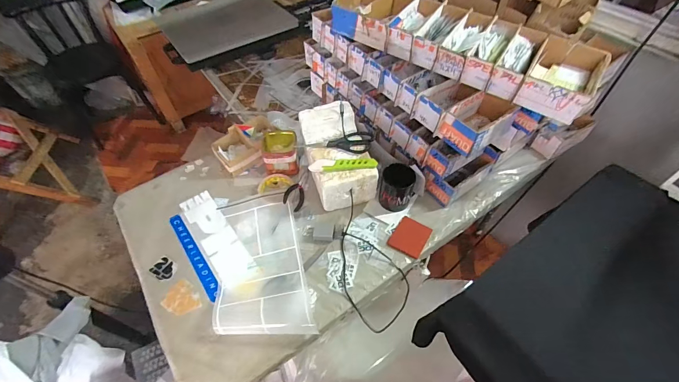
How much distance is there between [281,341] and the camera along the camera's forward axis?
625mm

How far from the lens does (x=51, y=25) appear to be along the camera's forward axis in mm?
1825

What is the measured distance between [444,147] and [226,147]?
1.952 ft

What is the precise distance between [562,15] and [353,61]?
55.8 cm

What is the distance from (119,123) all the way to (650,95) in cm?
271.0

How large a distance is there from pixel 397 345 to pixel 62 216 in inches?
71.96

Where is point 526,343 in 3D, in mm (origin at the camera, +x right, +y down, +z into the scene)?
(296, 241, 509)

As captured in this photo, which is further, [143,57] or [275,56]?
[143,57]

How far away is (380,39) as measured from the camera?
802mm

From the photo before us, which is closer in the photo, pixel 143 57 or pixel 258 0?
pixel 258 0

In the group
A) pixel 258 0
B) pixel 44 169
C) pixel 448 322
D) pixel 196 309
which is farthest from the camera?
pixel 44 169

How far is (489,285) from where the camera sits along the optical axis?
22.33 inches

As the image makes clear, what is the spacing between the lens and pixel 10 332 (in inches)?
55.49

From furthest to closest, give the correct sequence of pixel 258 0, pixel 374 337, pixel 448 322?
pixel 258 0 → pixel 374 337 → pixel 448 322

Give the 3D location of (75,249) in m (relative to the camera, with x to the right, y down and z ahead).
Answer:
(-1.311, 0.293, 1.603)

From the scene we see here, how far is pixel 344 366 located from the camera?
0.78m

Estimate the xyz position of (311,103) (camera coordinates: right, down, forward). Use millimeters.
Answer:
(-95, -304, 1114)

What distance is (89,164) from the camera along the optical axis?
1.97m

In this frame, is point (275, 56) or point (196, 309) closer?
point (196, 309)

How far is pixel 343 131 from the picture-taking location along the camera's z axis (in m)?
0.84

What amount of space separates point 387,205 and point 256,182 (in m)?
0.36

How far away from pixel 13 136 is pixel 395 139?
249.9 centimetres

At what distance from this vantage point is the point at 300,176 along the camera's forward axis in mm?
896
